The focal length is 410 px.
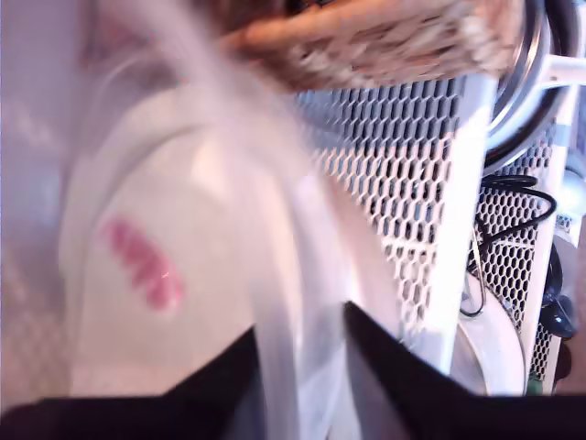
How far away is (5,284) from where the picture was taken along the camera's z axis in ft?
1.072

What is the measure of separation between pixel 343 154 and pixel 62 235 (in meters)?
0.228

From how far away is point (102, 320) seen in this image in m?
0.288

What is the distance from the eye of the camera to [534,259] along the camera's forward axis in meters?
0.491

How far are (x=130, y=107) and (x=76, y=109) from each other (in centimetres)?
12.1

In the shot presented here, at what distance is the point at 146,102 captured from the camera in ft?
0.808

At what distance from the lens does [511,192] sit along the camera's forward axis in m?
0.500

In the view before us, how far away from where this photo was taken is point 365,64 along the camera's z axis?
21.5cm

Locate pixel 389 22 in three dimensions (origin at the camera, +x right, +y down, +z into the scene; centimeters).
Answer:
(3.3, -7.9, 15.9)

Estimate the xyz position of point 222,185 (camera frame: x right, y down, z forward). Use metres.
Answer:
(-0.040, -0.021, 0.204)

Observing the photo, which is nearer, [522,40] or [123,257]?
[123,257]

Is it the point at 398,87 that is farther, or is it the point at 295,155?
the point at 398,87

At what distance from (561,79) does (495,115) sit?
0.223 ft

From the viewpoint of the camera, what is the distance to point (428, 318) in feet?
0.841

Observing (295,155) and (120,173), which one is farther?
(120,173)

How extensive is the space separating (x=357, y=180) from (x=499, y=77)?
104 mm

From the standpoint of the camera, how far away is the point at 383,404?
8.8 centimetres

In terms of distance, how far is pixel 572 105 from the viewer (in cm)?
46.3

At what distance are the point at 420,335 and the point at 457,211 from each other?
0.080m

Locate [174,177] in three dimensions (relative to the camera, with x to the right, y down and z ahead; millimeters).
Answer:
(-72, -28, 231)

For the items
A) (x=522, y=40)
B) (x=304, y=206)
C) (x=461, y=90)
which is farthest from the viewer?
(x=522, y=40)

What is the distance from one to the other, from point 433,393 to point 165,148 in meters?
0.203

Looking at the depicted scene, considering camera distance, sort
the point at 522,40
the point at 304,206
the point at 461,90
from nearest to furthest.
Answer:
the point at 304,206 → the point at 461,90 → the point at 522,40
